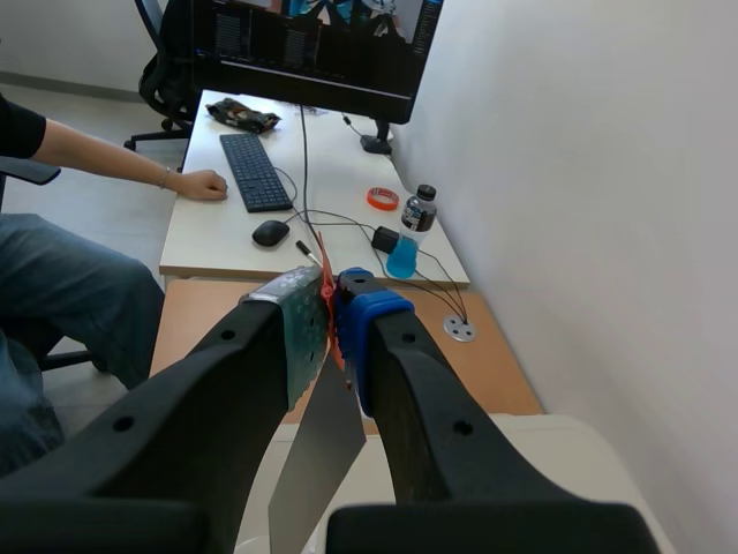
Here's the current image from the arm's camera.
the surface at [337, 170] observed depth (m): 1.4
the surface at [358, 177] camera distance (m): 1.4
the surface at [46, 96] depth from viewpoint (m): 2.8
